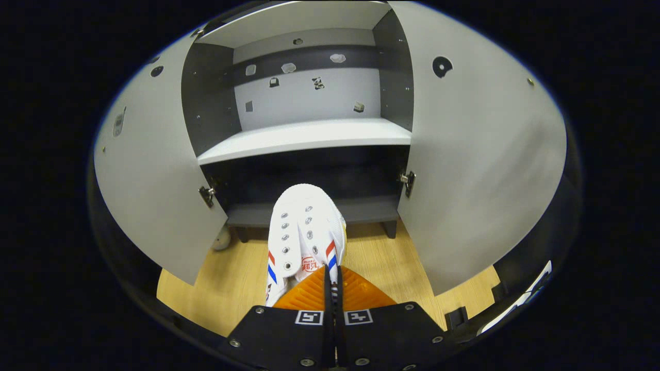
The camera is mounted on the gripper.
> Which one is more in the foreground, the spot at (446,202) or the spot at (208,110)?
Looks like the spot at (446,202).
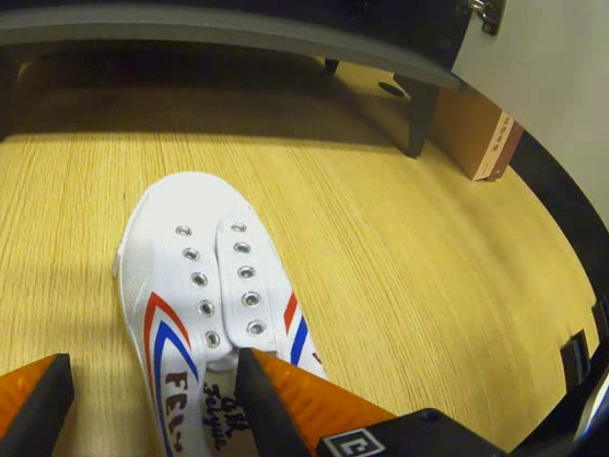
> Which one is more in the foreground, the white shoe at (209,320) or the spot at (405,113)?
Looks like the white shoe at (209,320).
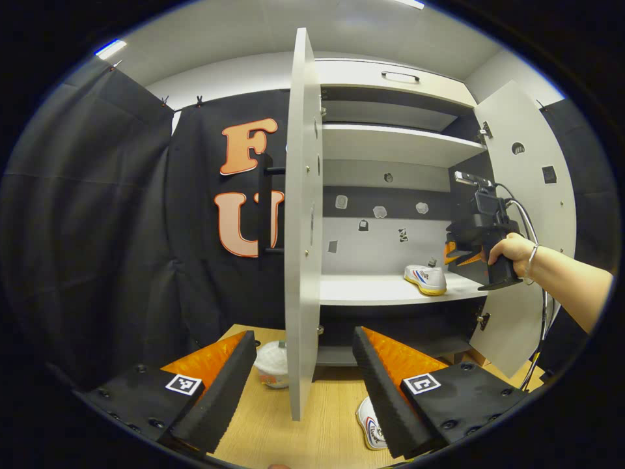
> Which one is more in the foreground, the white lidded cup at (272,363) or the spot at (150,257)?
Looks like the white lidded cup at (272,363).
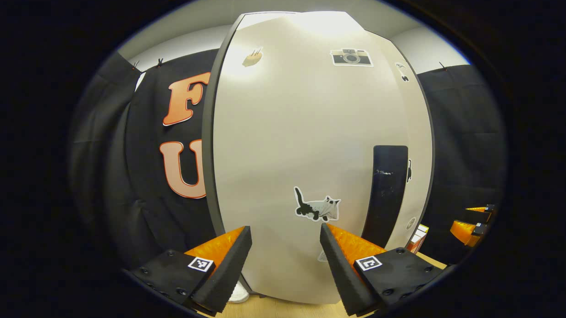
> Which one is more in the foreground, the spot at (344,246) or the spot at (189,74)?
Looks like the spot at (344,246).
